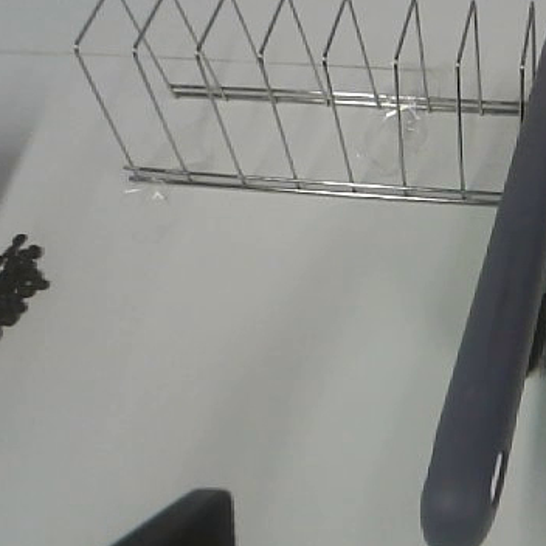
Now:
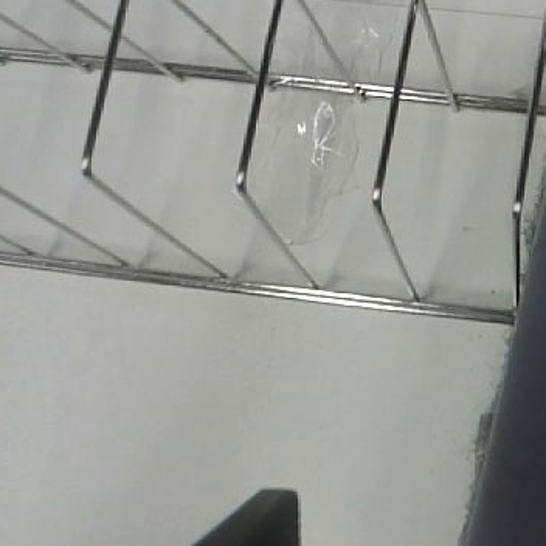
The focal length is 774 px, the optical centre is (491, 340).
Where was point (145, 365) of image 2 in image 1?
[301, 233]
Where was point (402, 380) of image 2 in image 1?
[454, 236]
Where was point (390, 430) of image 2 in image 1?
[447, 260]
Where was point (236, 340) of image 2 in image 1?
[355, 220]
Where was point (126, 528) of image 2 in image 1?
[286, 313]
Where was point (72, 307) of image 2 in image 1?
[259, 207]
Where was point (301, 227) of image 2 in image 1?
[394, 167]
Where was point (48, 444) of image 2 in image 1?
[241, 272]
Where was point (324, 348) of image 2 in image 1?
[408, 222]
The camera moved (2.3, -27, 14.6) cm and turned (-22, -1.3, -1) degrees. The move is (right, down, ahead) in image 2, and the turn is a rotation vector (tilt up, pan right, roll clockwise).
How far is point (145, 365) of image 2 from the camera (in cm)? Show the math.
Match in image 1: (301, 233)
Lens distortion: small
Corrected for the turn = (301, 233) rotated by (22, 1.3, 1) degrees = (299, -107)
Shift in y = -107 - 365 = -472 px
Pixels from centre = -107 - 340 = -447 px
Depth = (focal length * move down - pixels from centre * move ahead) / shift = (774 * (-27) - (-447) * 14.6) / (-472) = (-20898 - (-6526.2)) / (-472) = -14371.8 / (-472) = 30.4 cm
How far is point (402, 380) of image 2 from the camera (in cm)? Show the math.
Match in image 1: (454, 236)
Lens distortion: small
Corrected for the turn = (454, 236) rotated by (22, 1.3, 1) degrees = (473, -101)
Shift in y = -101 - 380 = -481 px
Pixels from centre = -101 - 340 = -441 px
Depth = (focal length * move down - pixels from centre * move ahead) / shift = (774 * (-27) - (-441) * 14.6) / (-481) = (-20898 - (-6438.6)) / (-481) = -14459.4 / (-481) = 30.1 cm
